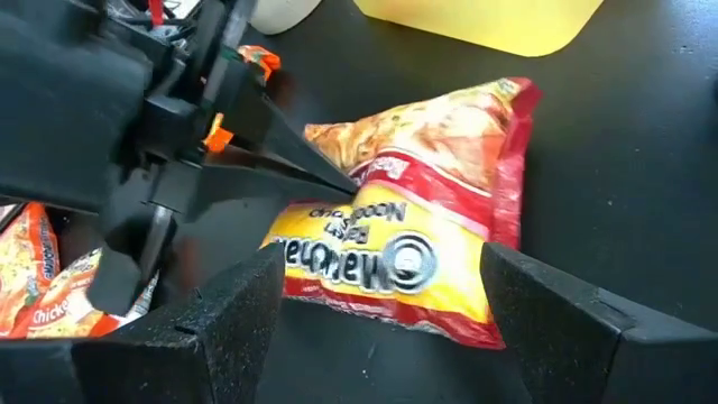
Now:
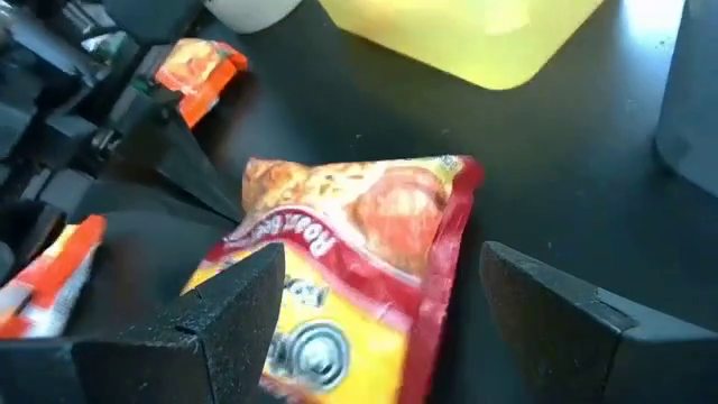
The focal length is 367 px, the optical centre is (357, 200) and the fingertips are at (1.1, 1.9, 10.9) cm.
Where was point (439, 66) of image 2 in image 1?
[471, 40]
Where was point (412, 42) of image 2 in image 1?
[440, 21]
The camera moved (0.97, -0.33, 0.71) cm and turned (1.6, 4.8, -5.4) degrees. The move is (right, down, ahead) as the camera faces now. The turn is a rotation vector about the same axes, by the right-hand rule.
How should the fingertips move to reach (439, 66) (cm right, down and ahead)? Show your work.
Same point in image 1: (471, 40)
Lens distortion: small, but the parallax is too slight for a reliable depth
Estimated depth ≈ 21.8 cm
Right of the camera = (x − centre x) × depth / focal length = (439 − 357) × 21.8 / 367 = 4.9 cm
Down from the camera = (y − centre y) × depth / focal length = (66 − 200) × 21.8 / 367 = -8.0 cm
Offset = (right, down, depth) − fingertips = (4.9, -8.0, 21.8) − (1.1, 1.9, 10.9) = (3.8, -9.9, 10.9) cm
Between the fingers? no
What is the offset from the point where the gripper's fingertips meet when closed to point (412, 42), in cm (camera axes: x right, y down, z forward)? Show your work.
Same point in image 1: (440, 21)
Lens distortion: small, but the parallax is too slight for a reliable depth
Estimated depth ≈ 21.7 cm
Right of the camera = (x − centre x) × depth / focal length = (412 − 357) × 21.7 / 367 = 3.3 cm
Down from the camera = (y − centre y) × depth / focal length = (42 − 200) × 21.7 / 367 = -9.3 cm
Offset = (right, down, depth) − fingertips = (3.3, -9.3, 21.7) − (1.1, 1.9, 10.9) = (2.2, -11.2, 10.8) cm
Between the fingers? no
